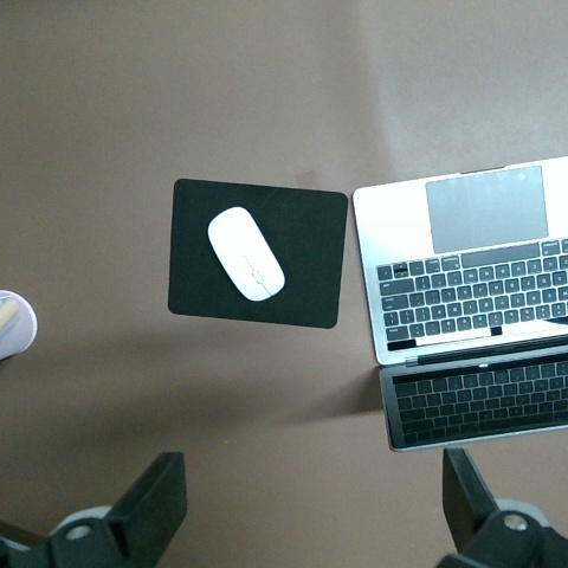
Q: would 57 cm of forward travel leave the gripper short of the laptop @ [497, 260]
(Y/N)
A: N
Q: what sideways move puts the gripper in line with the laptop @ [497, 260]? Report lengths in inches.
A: That's 7.4 in to the right.
